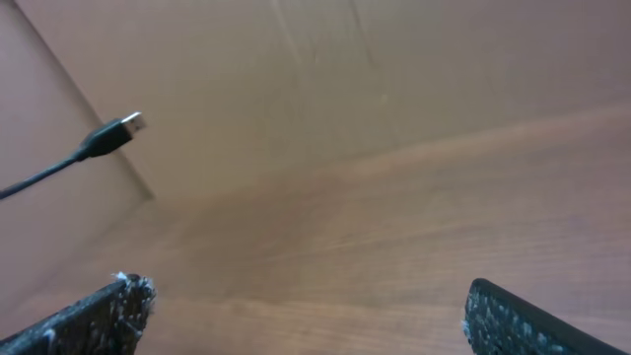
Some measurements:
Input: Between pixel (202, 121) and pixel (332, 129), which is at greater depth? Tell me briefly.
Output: Pixel (202, 121) lies farther out.
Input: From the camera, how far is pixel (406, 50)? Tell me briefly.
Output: Pixel (406, 50) sits about 551 millimeters away.
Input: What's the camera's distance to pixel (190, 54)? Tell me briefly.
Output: 708 millimeters, roughly.
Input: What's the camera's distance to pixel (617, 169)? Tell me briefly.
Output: It's about 373 millimeters away.
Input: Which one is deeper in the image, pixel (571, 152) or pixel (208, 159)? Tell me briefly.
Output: Pixel (208, 159), I'd say.
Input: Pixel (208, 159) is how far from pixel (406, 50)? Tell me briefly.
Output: I'd say 570 millimeters.
